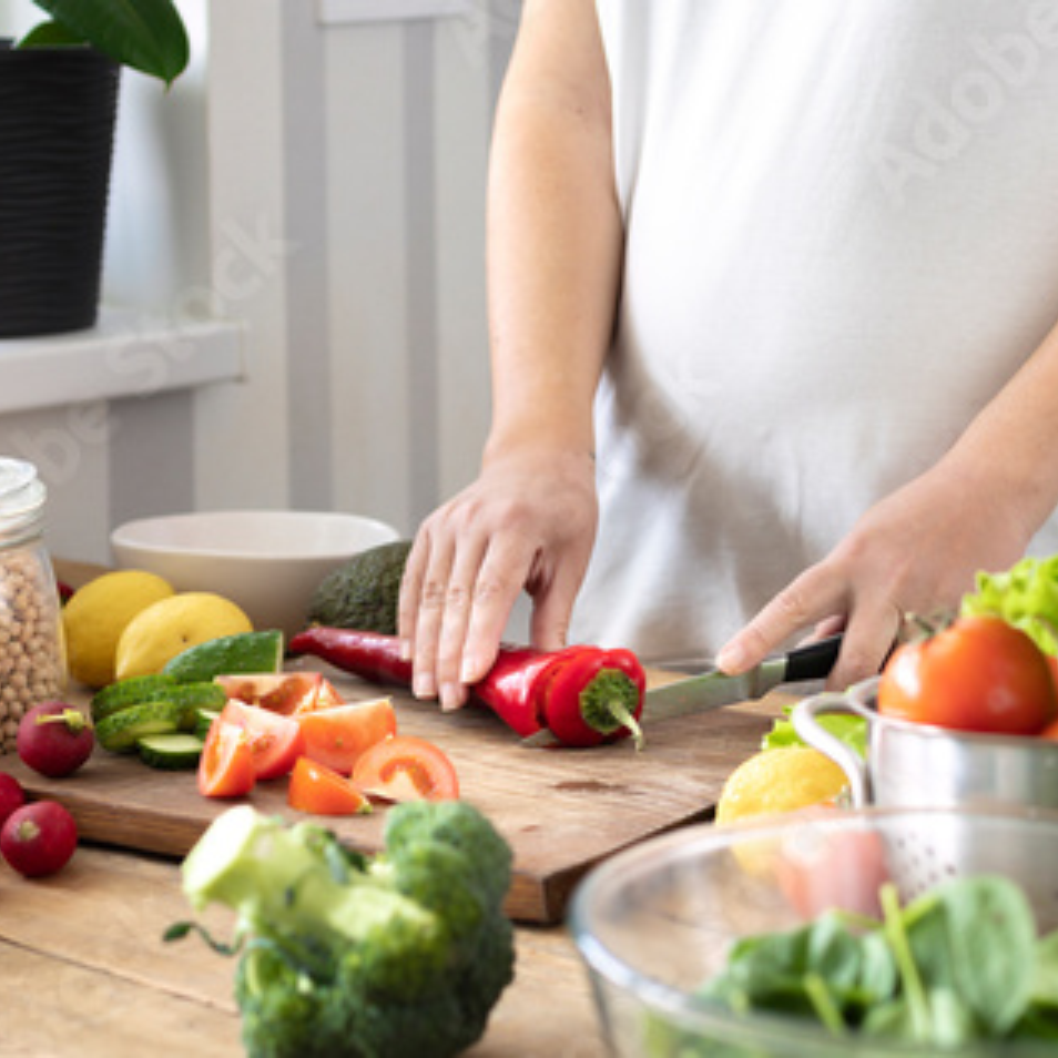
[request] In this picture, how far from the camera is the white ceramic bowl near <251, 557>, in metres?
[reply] 1.77 m
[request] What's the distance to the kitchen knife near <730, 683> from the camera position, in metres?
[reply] 1.56 m
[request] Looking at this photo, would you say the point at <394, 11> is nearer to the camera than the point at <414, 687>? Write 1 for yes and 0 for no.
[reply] 0
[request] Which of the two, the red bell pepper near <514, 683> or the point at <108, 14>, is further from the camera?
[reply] the point at <108, 14>
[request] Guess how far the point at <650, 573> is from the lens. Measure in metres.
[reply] 1.79 m
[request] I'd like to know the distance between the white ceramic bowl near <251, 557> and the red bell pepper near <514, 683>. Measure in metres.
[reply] 0.28 m
